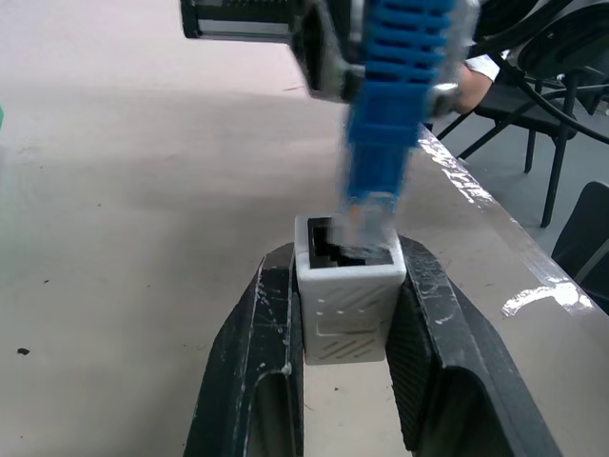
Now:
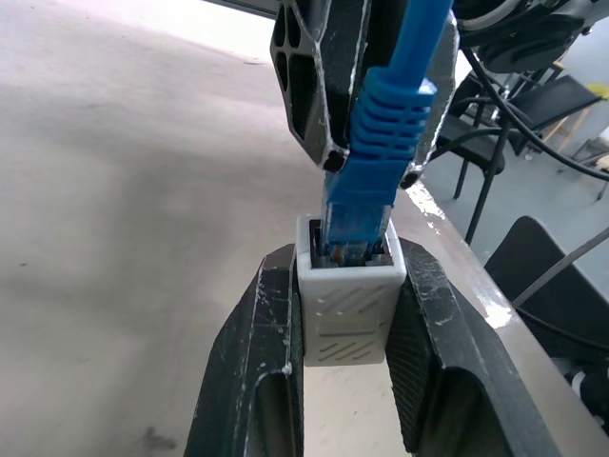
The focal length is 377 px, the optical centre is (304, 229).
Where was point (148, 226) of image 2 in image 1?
[217, 212]
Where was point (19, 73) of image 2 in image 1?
[99, 108]
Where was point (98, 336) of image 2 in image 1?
[191, 299]
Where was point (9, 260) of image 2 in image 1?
[118, 250]
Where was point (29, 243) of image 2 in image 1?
[129, 236]
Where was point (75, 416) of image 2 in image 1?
[184, 356]
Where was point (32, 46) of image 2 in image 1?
[104, 84]
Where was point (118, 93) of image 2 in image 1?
[176, 110]
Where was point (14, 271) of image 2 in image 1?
[123, 257]
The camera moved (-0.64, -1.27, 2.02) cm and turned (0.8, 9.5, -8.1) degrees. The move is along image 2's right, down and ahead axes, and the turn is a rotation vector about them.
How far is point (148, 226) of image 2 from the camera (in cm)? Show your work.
In image 1: (217, 212)
Lens distortion: small
Corrected for the turn = (217, 212) rotated by (-0.8, -9.5, 8.1) degrees = (151, 199)
Disparity in y = 199 - 226 = -27 px
Pixels from centre = 199 - 229 = -30 px
Depth = (focal length * move down - pixels from centre * move ahead) / disparity = (377 * (-1.27) - (-30) * 2.02) / (-27) = (-478.79 - (-60.6)) / (-27) = -418.19 / (-27) = 15.5 cm
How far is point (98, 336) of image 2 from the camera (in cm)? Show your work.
In image 1: (191, 299)
Lens distortion: small
Corrected for the turn = (191, 299) rotated by (-0.8, -9.5, 8.1) degrees = (108, 287)
Disparity in y = 287 - 336 = -49 px
Pixels from centre = 287 - 229 = 58 px
Depth = (focal length * move down - pixels from centre * move ahead) / disparity = (377 * (-1.27) - 58 * 2.02) / (-49) = (-478.79 - 117.16) / (-49) = -595.95 / (-49) = 12.2 cm
